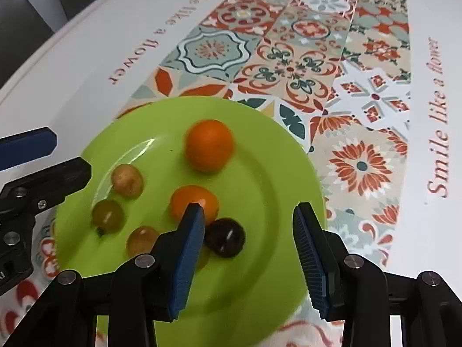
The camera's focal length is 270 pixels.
Report the depth value at the smaller orange at (209, 138). Answer in m. Roughly is fine. Tell me briefly.

The estimated depth of the smaller orange at (209, 138) from the camera is 0.20 meters.

Report the depth value at the plate at (241, 297). Answer in m. Roughly is fine. Tell me briefly.

The estimated depth of the plate at (241, 297) from the camera is 0.16 meters.

Can I get the width of the smaller orange at (209, 138)? Answer in m. Roughly is fine. Tell me briefly.

To grasp the smaller orange at (209, 138), the gripper must open about 0.04 meters.

